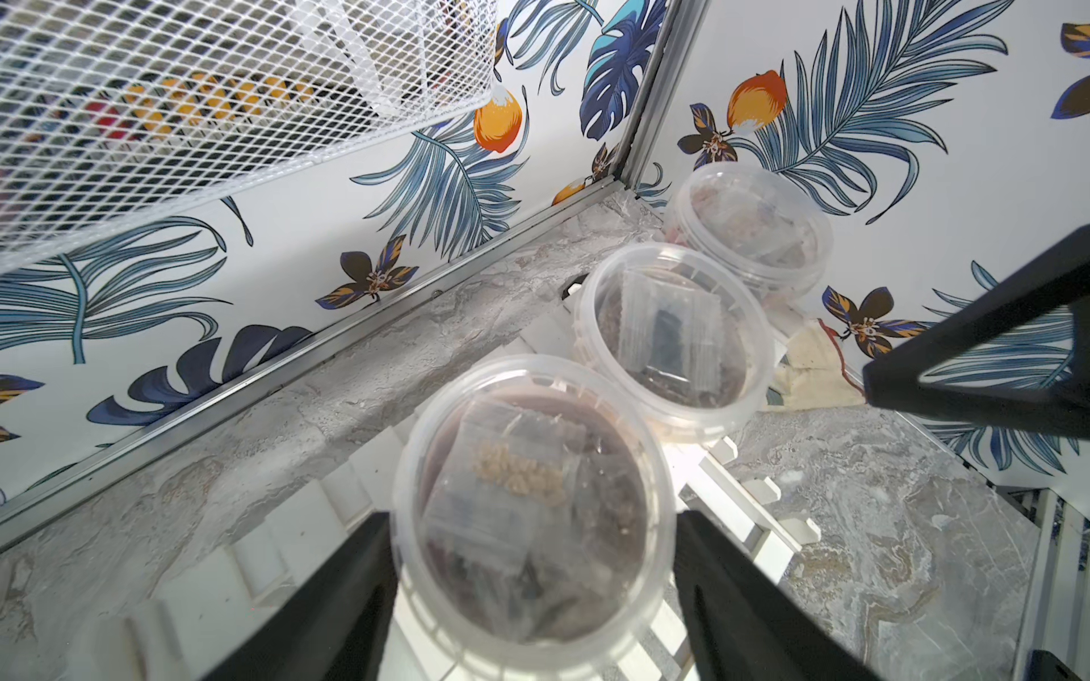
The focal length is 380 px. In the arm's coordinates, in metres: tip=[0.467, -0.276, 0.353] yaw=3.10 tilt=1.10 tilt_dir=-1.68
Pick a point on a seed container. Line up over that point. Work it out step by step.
Seed container: pixel (520, 448)
Where the gripper would land: (537, 535)
Offset right in the image ≈ -0.005 m
Offset up in the image ≈ 0.020 m
Image right, in the arm's axes = (cos(yaw), sin(yaw)) = (cos(3.10), sin(3.10)) = (-0.999, 0.042)
Image up, in the arm's axes = (-sin(yaw), cos(yaw)) = (-0.042, -0.999)
Move = offset right * image right + offset up * image up = -0.005 * (-0.999, 0.042) + 0.020 * (-0.042, -0.999) = (0.004, -0.020) m
Goal = tip + move = (0.467, -0.276) + (0.004, -0.020) = (0.471, -0.296) m
Length of the move = sqrt(0.004^2 + (-0.020)^2) = 0.02040 m
Lined up already (within 0.02 m)? 0.02040 >= 0.02, so no
